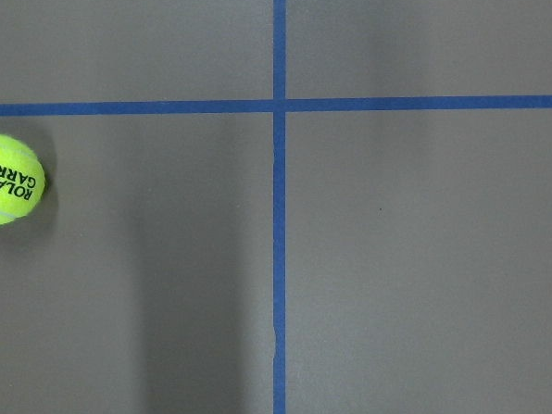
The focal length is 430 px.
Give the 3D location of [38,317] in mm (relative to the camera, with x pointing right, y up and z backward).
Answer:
(-202, -94, -366)

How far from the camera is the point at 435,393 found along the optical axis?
350 mm

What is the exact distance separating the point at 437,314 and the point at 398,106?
0.566 ft

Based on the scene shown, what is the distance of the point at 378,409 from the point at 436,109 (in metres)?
0.250

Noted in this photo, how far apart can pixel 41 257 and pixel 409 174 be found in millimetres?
315

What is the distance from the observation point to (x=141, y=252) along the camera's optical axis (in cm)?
35.9

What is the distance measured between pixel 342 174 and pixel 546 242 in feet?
0.568

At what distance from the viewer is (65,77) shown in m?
0.357

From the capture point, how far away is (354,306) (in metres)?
0.351

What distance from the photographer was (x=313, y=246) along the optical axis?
35.1 cm

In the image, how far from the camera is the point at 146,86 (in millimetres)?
353

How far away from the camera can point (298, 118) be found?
34.7 centimetres

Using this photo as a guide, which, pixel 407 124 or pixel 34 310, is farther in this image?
pixel 34 310

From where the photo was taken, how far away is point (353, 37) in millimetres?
342

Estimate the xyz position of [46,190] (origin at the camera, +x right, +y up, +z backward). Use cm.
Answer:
(-19.3, 1.4, -36.1)

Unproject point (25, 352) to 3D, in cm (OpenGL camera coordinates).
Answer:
(-21.5, -12.5, -36.7)

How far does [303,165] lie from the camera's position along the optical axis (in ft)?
1.144

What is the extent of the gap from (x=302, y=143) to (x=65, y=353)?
268 mm

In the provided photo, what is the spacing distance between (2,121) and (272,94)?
22.9 centimetres
